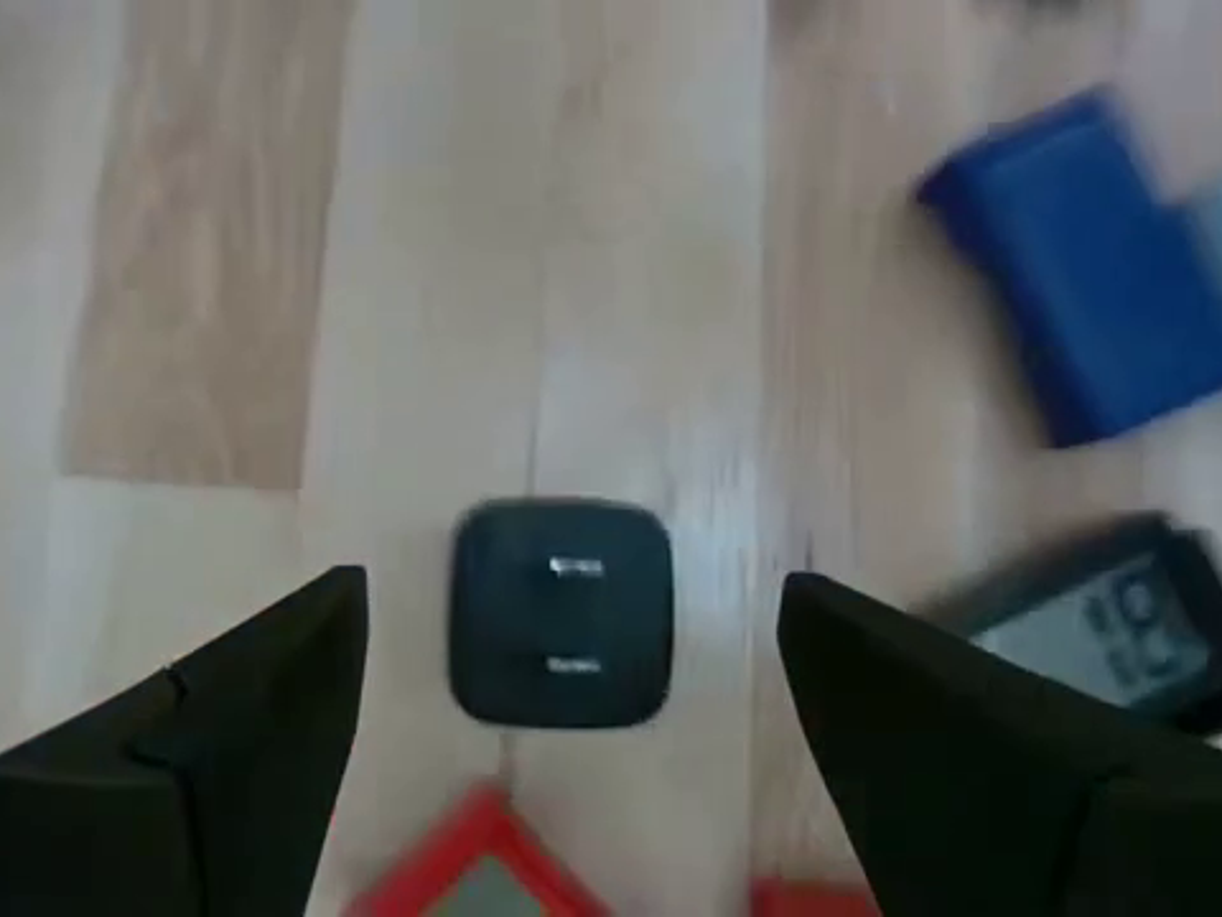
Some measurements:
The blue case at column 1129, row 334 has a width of 4cm.
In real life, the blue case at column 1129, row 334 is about 6cm long.
